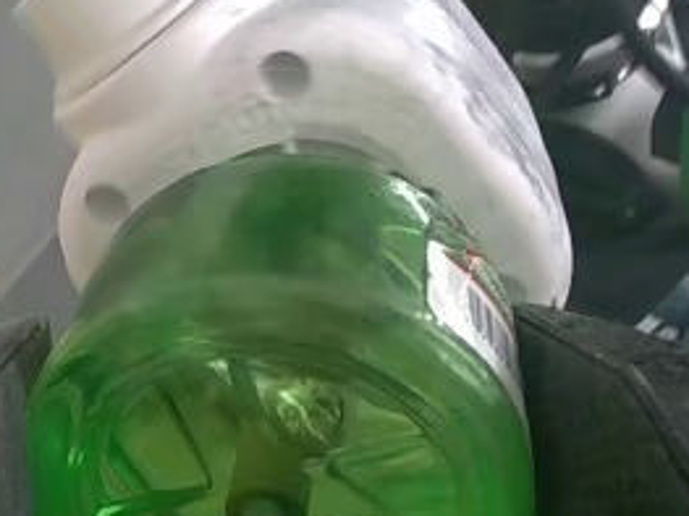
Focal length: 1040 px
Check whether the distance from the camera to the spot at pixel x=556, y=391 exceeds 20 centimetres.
Nope.
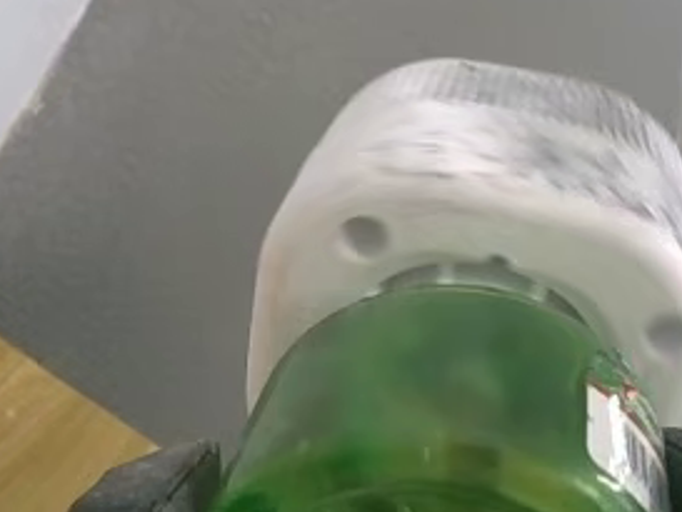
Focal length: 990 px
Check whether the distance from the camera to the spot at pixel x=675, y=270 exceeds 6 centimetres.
Yep.
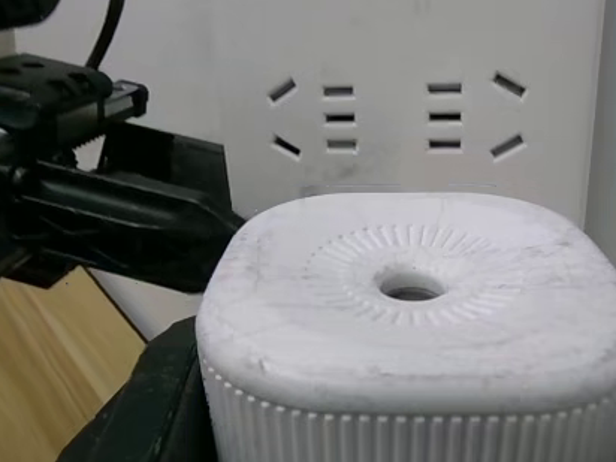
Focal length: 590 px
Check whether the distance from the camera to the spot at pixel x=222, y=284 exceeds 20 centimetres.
Nope.
